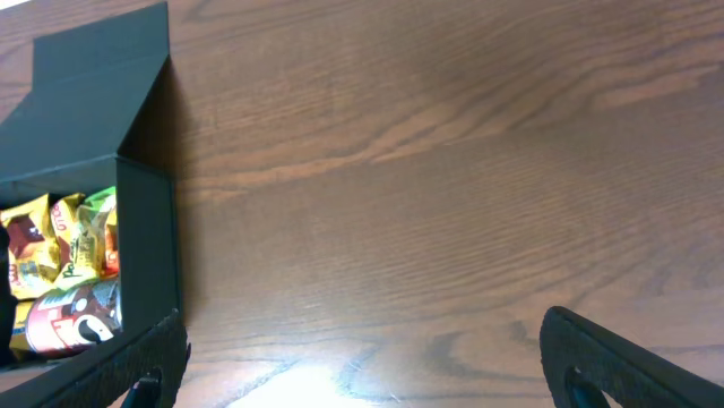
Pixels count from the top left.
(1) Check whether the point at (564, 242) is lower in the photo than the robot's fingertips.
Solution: No
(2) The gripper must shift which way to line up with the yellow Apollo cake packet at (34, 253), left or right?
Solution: Left
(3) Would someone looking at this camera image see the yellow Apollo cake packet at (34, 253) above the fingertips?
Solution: Yes
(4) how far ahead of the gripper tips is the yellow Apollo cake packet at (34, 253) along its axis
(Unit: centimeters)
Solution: 25.3 cm
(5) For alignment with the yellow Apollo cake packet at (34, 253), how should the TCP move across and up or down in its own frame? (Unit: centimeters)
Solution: Left 34.5 cm / down 13.8 cm
